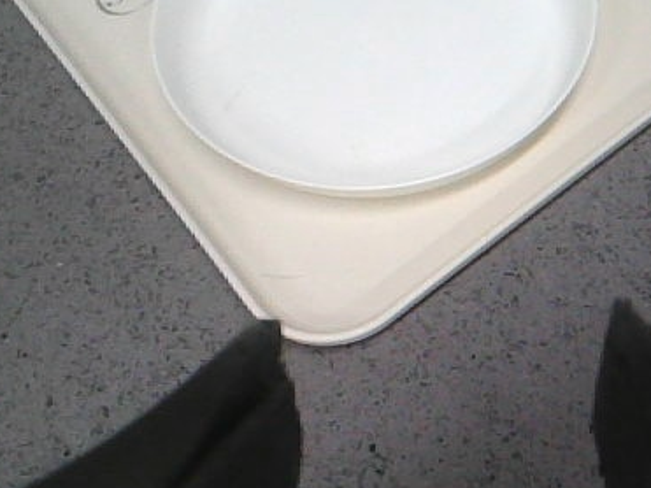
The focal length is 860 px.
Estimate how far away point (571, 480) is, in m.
0.271
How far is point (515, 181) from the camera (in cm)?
33.0
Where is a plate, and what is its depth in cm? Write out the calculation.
Pixel: (376, 21)
Edge pixels: (153, 26), (593, 26)
Size in pixels = 593 - 153 = 440 px
Real size ~ 18.2 cm
Distance = focal length * real size / size in pixels = 860 * 18.2 / 440 = 35.6 cm
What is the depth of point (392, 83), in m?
0.356
